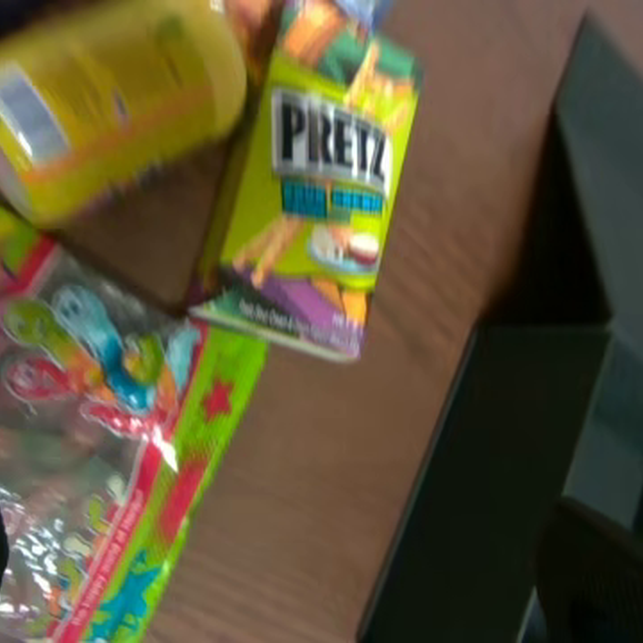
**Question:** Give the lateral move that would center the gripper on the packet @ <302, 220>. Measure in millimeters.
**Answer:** Should be 16 millimeters right.

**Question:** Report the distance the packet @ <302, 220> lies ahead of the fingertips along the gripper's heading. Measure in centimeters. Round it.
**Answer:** Roughly 17 centimeters ahead of the tips.

